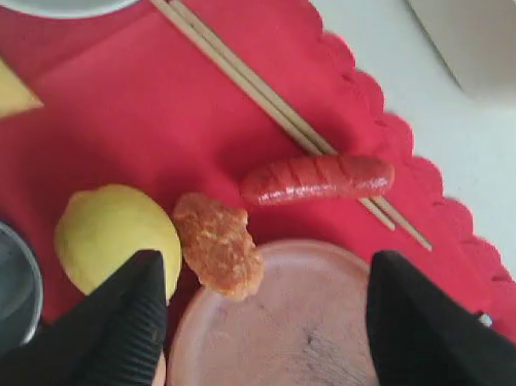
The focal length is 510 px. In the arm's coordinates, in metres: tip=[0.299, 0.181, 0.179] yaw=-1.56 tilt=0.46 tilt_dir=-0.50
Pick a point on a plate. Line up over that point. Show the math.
Plate: at (287, 341)
Where the gripper would land: (190, 216)
Gap right in the picture ≈ 0.063 m
Gap up in the picture ≈ -0.078 m
Picture right, in the arm's axes = (cos(yaw), sin(yaw)) = (cos(-1.56), sin(-1.56)) = (0.011, -1.000)
Picture up, in the arm's axes = (-sin(yaw), cos(yaw)) = (1.000, 0.011)
Move = gap right * picture right + gap up * picture up = 0.063 * (0.011, -1.000) + (-0.078) * (1.000, 0.011) = (-0.077, -0.064) m
New position = tip + move = (0.299, 0.181) + (-0.077, -0.064) = (0.222, 0.117) m
Length of the move = sqrt((-0.077)^2 + (-0.064)^2) = 0.100 m
Already lined up (within 0.02 m)? 0.100 >= 0.02, so no
